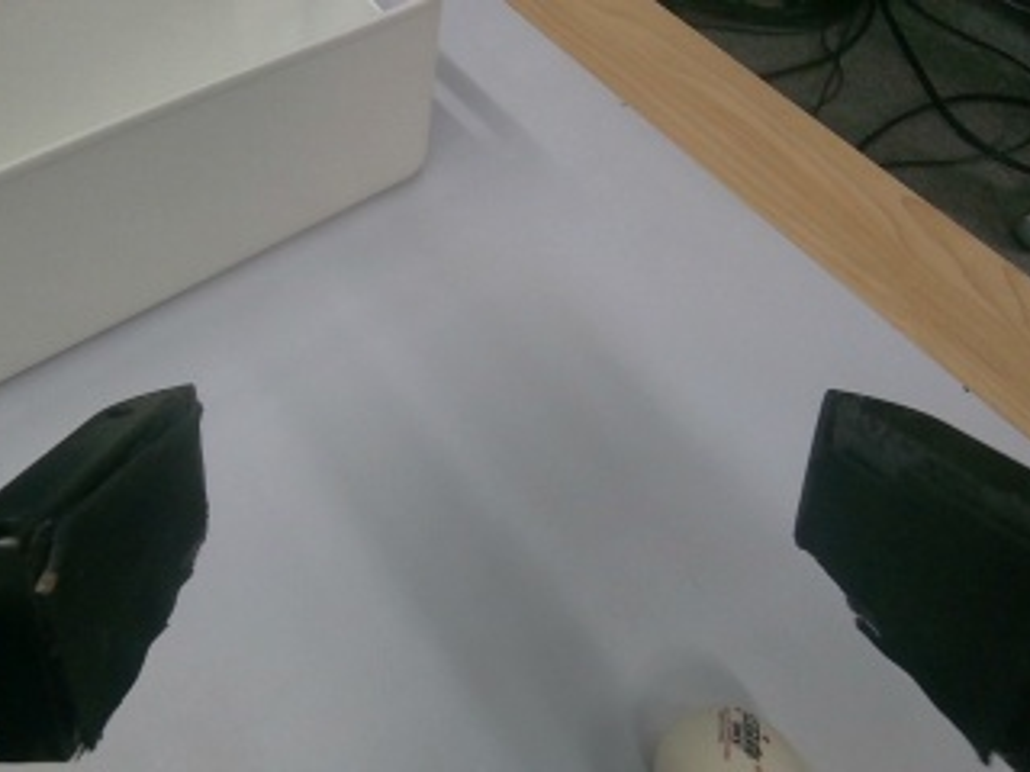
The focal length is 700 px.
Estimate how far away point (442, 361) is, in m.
0.284
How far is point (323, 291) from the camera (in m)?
0.297
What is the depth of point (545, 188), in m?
0.326
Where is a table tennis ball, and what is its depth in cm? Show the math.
Position in the image: (719, 741)
Opposite edges: (661, 739), (783, 739)
Size in the image = 783 − 661 = 122 px
Actual size ≈ 3.3 cm
Distance = focal length × actual size ÷ size in the image = 700 × 3.3 ÷ 122 = 18.9 cm
